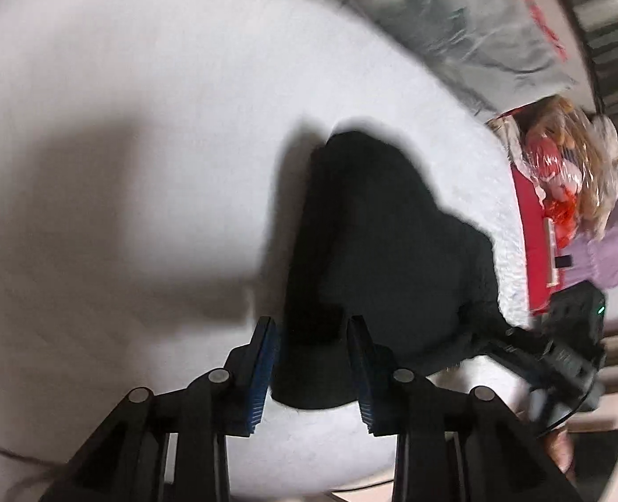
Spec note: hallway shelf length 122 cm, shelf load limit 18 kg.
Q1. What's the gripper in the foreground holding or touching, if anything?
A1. Its open jaws are at the edge of the dark fabric item, but it doesn't clearly have a grip on it.

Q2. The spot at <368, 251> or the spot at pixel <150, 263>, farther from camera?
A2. spot at <368, 251>

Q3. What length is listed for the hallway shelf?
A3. The hallway shelf is listed as 122 cm long.

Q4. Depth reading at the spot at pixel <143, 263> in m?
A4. 0.119

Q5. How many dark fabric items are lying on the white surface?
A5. Just one

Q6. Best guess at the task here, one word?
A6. Folding

